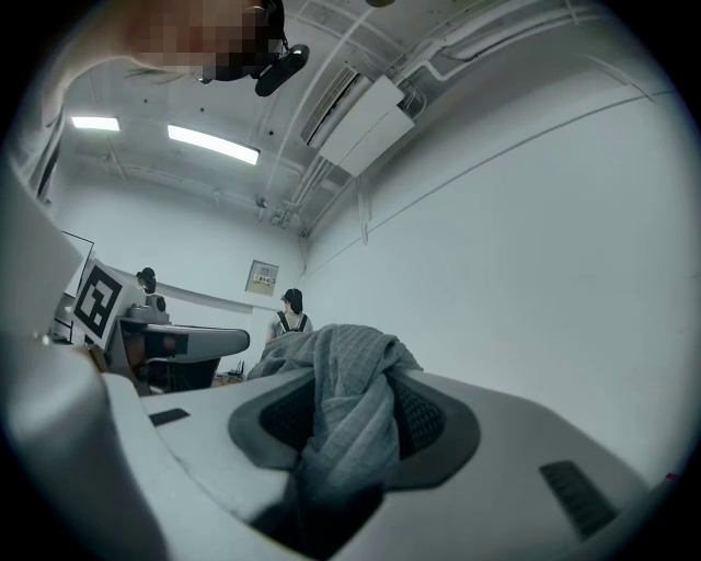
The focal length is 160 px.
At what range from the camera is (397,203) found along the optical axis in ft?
4.628

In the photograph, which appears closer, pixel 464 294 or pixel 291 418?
pixel 291 418

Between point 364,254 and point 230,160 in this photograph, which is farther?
point 230,160

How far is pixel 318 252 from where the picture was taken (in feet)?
8.954

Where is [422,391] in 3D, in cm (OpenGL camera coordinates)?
(3.0, -4.7, -6.1)

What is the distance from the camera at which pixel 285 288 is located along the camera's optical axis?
2.901 metres

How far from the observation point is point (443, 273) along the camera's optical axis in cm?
91.0

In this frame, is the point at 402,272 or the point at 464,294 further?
the point at 402,272

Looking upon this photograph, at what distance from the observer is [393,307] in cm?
116.4

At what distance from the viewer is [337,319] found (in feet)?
5.667

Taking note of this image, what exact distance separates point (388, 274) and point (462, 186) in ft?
2.718

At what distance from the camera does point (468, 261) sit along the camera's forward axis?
0.797 meters

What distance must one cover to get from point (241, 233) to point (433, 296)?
10.380 feet

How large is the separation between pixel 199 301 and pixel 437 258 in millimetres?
3209

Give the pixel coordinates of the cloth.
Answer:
[340, 405]

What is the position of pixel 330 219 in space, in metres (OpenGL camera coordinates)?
(-0.379, 1.062, -2.659)

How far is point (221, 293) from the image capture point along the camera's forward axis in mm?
2269

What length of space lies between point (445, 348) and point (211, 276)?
3165 millimetres
